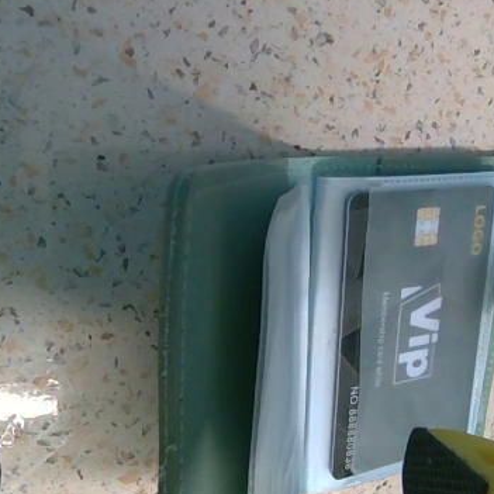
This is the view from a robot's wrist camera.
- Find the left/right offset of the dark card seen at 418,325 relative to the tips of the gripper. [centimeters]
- Right by 6.4 cm
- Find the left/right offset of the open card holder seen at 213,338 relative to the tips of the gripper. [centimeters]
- Right by 0.3 cm
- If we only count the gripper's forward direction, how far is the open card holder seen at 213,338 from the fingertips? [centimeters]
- 3.9 cm
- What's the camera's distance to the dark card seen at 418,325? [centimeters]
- 16.2 cm
